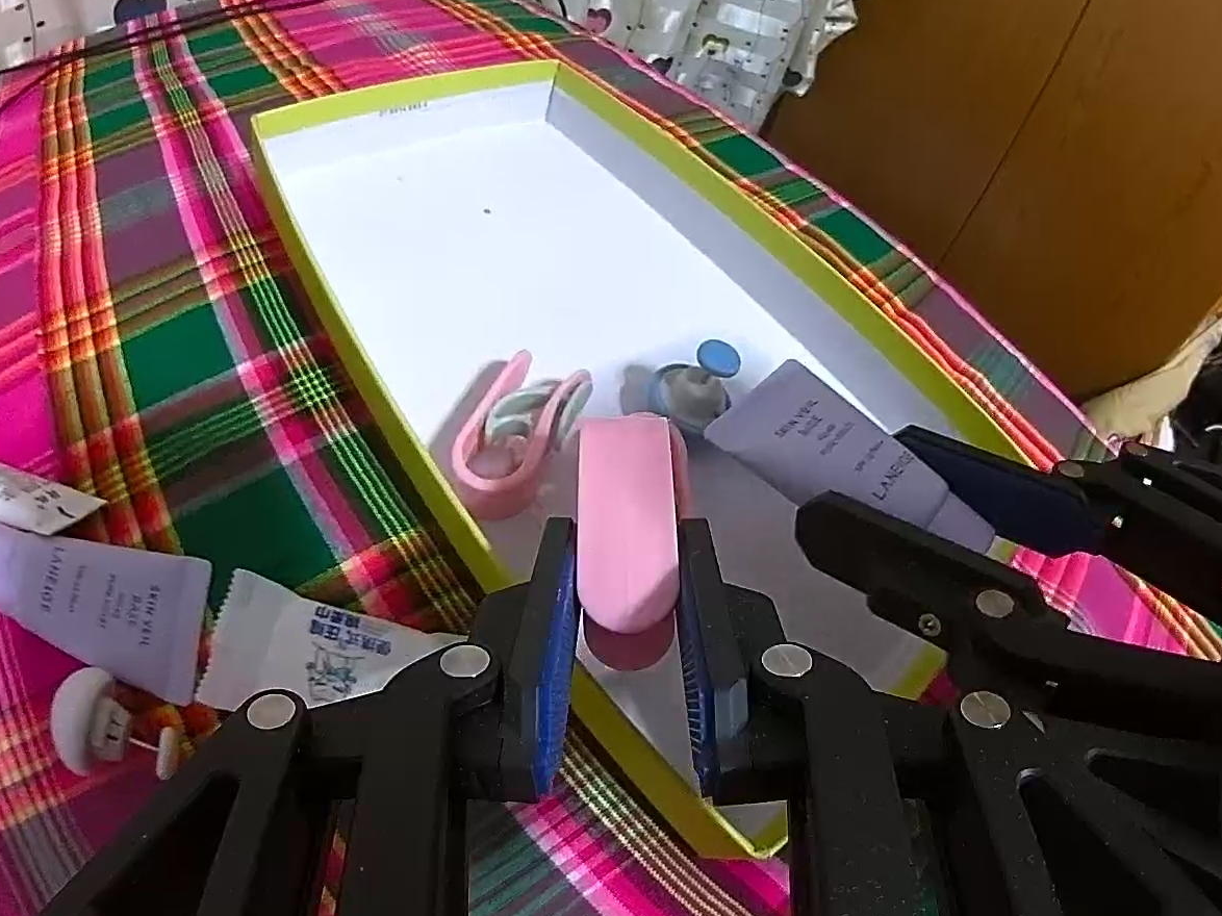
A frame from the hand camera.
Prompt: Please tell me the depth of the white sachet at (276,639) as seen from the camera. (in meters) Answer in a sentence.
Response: The z-distance from the camera to the white sachet at (276,639) is 0.122 m.

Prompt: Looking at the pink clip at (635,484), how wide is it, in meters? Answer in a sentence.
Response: From the image, the width of the pink clip at (635,484) is estimated at 0.018 m.

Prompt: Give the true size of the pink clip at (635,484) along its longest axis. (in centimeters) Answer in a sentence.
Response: The span of the pink clip at (635,484) along its longest direction is 5.0 cm.

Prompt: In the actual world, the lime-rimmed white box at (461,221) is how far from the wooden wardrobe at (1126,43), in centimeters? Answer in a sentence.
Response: The distance separating the lime-rimmed white box at (461,221) and the wooden wardrobe at (1126,43) is roughly 91.5 cm.

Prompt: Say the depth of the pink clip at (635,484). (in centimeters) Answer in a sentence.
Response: In camera coordinates, the pink clip at (635,484) has a depth of 11.8 cm.

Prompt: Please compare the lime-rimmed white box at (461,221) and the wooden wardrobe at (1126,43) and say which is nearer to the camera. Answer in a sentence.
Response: Between the lime-rimmed white box at (461,221) and the wooden wardrobe at (1126,43), the one more in the foreground is the lime-rimmed white box.

